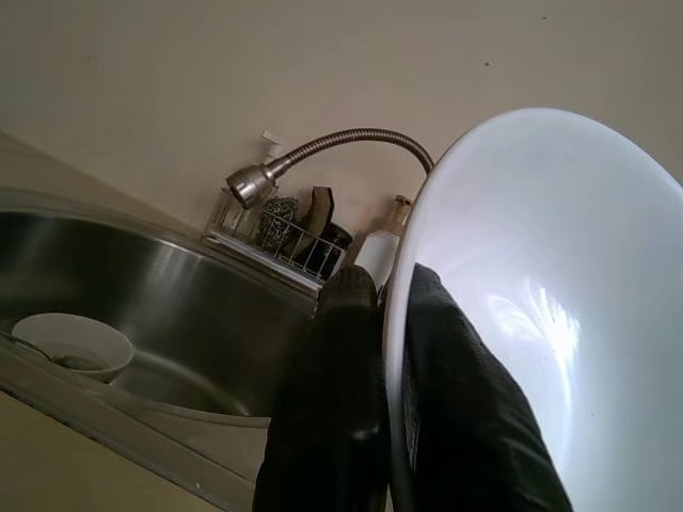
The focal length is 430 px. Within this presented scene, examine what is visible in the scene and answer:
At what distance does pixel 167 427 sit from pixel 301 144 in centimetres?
51.2

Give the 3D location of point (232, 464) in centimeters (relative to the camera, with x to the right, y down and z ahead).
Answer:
(-5.5, 10.9, 21.9)

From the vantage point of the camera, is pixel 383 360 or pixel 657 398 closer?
pixel 383 360

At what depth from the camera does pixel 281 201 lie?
2.015ft

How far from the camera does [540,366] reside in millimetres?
145

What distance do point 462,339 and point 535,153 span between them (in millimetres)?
78

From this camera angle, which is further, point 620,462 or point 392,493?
point 620,462

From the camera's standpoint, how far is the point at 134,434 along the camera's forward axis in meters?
0.205

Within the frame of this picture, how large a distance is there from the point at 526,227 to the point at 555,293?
28mm

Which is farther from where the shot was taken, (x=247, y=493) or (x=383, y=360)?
(x=247, y=493)

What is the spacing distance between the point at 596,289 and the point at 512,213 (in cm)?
4.6

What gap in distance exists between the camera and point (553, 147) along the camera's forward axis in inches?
4.75

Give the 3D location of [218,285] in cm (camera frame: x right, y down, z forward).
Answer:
(-16.7, 4.7, 59.1)

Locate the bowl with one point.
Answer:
(544, 309)

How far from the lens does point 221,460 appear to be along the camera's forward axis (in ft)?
0.713

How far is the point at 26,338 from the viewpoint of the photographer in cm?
45.1

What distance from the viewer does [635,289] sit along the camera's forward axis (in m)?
0.146

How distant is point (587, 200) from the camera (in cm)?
13.6
